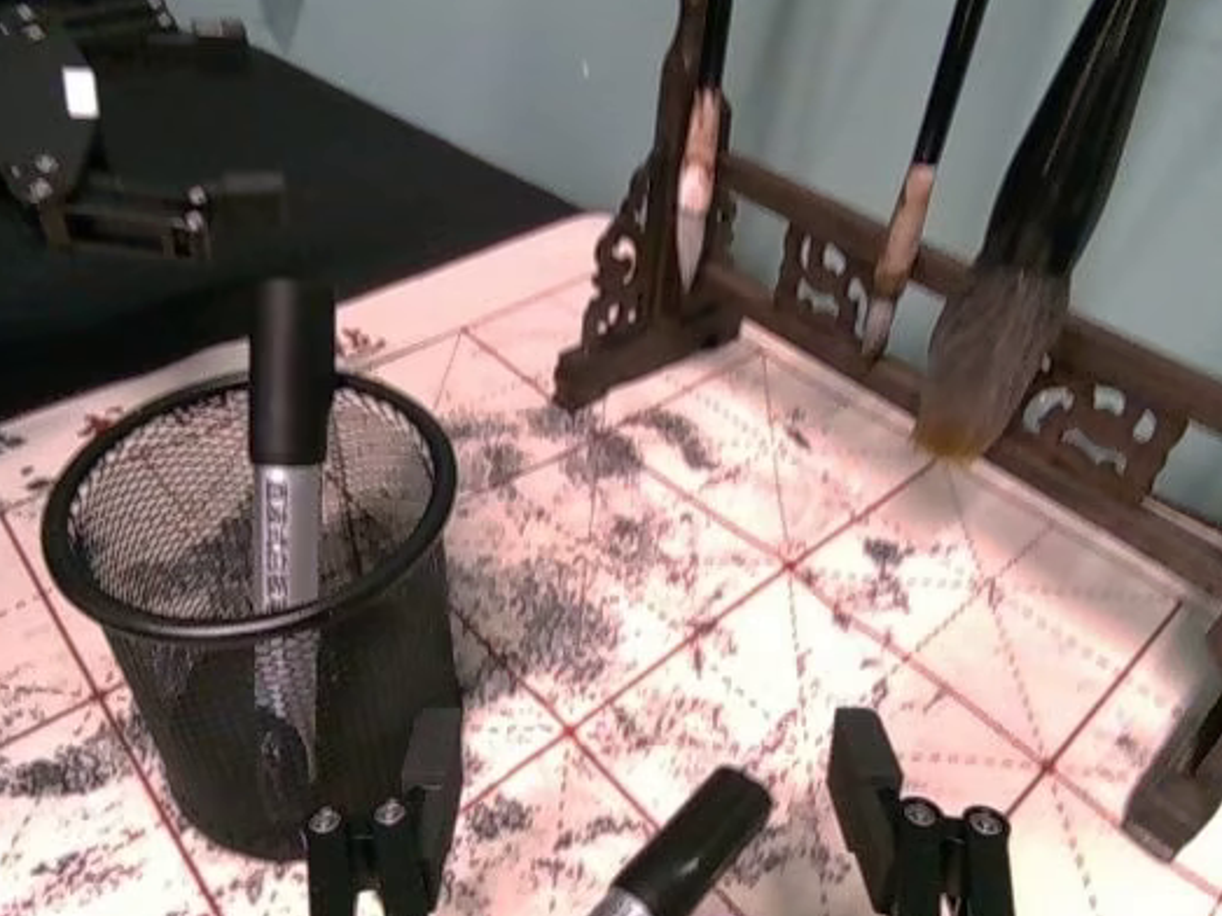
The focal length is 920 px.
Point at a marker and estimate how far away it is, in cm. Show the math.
Location: (678, 849)
Edges: (652, 837), (712, 889)
Size in pixels = √((712 − 652)² + (889 − 837)²) = 79 px
True size ≈ 1.9 cm
Distance = focal length × true size ÷ size in pixels = 920 × 1.9 ÷ 79 = 22.1 cm
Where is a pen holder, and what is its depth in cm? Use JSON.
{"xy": [125, 611], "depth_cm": 17.8}
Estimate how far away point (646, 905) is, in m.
0.219
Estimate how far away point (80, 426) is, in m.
0.367
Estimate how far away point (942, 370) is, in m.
0.265
